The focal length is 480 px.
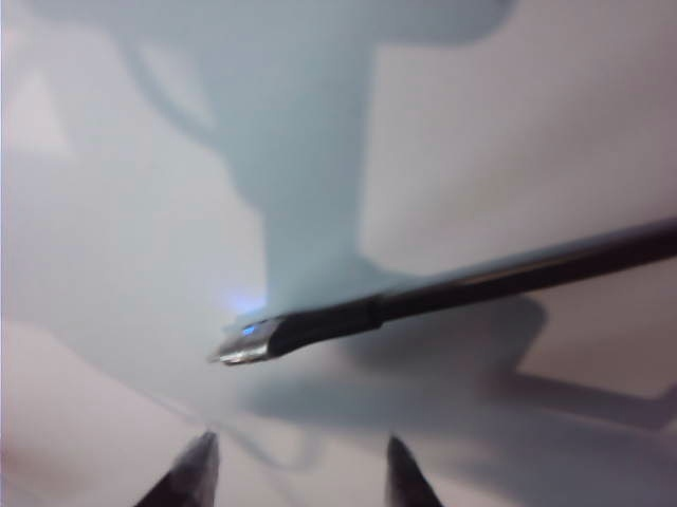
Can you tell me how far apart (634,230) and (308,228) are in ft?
0.183

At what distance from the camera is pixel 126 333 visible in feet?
0.478

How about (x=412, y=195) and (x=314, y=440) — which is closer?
(x=412, y=195)

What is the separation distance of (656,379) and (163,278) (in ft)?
0.371

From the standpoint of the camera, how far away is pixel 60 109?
0.290 feet

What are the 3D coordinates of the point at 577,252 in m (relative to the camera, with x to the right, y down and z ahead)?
(0.039, 0.000, 0.082)

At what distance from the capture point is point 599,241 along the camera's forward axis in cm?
7.9

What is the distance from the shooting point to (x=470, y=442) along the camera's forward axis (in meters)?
0.140

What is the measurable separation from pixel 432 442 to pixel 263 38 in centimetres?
12.3

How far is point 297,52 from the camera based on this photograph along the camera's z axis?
0.069m

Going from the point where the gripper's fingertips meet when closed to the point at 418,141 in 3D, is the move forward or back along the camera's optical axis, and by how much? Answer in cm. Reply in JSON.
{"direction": "back", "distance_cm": 2.1}

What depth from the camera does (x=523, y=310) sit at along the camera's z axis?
0.313 feet

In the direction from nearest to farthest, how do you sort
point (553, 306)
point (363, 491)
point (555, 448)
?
1. point (553, 306)
2. point (555, 448)
3. point (363, 491)

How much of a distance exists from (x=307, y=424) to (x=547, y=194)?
0.382 ft

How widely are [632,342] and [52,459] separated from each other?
320 millimetres

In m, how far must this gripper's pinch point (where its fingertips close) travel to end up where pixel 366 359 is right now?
0.032

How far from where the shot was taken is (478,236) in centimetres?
8.5

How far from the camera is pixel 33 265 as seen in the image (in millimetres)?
131

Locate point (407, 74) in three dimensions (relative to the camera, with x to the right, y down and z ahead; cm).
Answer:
(0.9, -2.5, 6.7)

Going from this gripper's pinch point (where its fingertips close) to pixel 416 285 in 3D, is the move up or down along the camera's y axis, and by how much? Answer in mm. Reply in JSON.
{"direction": "up", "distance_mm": 30}

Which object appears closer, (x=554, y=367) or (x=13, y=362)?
(x=554, y=367)

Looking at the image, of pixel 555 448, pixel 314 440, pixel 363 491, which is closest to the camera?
pixel 555 448

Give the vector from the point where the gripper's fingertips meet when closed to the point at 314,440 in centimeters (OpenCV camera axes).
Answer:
(-0.2, 2.9, 7.3)

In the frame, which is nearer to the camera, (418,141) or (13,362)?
(418,141)

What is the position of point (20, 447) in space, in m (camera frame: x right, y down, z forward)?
(-0.193, 0.117, 0.286)

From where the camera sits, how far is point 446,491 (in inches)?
6.73

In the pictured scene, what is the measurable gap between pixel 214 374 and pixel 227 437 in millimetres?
51
